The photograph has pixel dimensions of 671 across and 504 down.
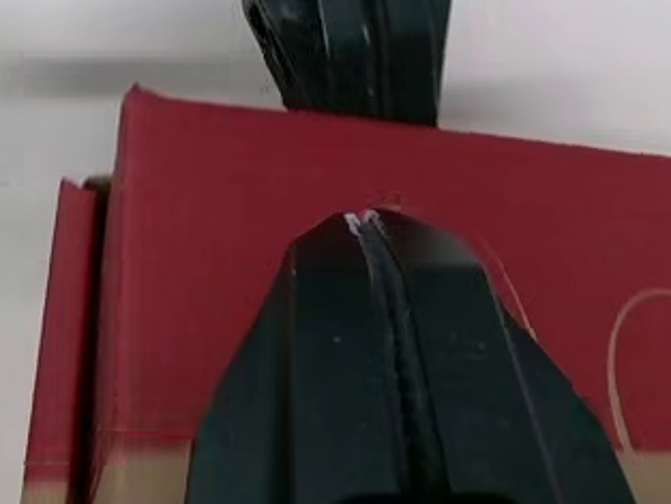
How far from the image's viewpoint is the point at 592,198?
4.96 inches

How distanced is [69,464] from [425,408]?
59 mm

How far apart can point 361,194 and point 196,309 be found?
0.029 metres

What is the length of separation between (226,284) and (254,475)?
0.038 metres

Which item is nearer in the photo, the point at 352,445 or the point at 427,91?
the point at 352,445

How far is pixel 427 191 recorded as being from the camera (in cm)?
11.5

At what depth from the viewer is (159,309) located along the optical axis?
93mm

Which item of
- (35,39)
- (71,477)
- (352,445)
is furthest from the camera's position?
(35,39)

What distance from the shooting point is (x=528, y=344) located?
2.80 inches

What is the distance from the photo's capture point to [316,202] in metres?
0.108

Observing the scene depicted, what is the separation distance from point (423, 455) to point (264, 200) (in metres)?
0.050

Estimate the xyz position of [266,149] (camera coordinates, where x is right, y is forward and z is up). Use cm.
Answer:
(-0.9, 10.9, 1.3)

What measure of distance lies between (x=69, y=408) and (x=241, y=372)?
1.87 inches

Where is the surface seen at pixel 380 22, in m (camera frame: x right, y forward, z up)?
(0.007, 0.123, 0.034)

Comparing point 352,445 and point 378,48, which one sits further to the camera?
point 378,48

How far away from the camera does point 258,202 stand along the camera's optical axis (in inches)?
4.14

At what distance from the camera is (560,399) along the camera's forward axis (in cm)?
6.8

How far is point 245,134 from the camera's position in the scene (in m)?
0.109

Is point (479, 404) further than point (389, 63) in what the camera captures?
No

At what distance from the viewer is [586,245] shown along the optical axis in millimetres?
121

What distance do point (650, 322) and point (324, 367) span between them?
0.069 m

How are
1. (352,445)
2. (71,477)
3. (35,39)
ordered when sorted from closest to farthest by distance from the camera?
1. (352,445)
2. (71,477)
3. (35,39)

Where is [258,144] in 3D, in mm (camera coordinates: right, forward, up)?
(-10, 109, 14)
